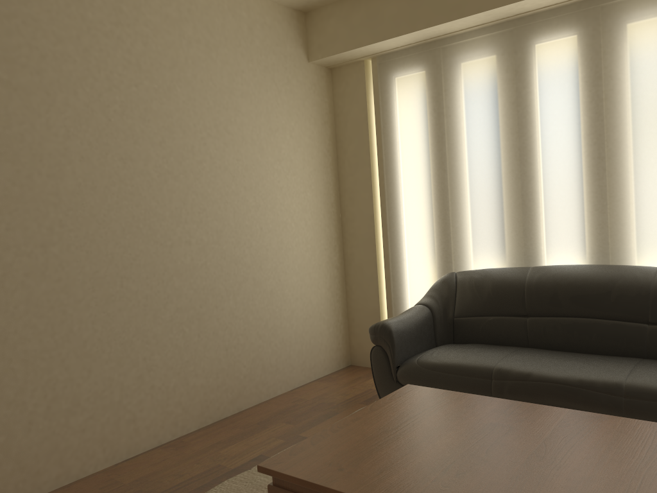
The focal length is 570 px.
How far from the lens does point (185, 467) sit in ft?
10.4

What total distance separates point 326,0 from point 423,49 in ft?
2.80

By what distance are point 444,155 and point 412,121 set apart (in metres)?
0.40

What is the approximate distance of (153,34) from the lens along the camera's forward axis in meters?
3.52

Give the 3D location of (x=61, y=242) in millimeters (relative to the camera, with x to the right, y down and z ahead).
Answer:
(-1433, -22, 3051)

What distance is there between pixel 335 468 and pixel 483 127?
9.51 ft

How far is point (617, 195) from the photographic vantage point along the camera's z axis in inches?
141

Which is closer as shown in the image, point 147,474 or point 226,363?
point 147,474

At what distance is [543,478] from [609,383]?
3.94 ft

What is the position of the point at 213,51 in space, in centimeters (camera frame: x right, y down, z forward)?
(-78, -134, 390)

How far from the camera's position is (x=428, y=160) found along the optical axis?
14.4 feet

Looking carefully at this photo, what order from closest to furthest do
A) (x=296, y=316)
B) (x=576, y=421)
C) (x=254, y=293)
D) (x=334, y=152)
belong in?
(x=576, y=421) → (x=254, y=293) → (x=296, y=316) → (x=334, y=152)

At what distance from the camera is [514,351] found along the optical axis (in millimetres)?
3355

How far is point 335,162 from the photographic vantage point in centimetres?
494

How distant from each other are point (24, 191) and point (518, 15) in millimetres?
3240

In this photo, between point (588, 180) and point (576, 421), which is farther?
point (588, 180)

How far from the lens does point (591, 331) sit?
131 inches

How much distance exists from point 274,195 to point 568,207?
2.09m

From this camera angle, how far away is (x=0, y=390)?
2.80 m

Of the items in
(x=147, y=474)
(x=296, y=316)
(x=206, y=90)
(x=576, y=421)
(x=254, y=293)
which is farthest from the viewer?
(x=296, y=316)

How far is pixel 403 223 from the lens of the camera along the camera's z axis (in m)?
4.58

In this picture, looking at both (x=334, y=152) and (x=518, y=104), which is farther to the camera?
(x=334, y=152)

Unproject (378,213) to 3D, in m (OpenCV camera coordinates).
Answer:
(0.43, -0.28, 4.83)
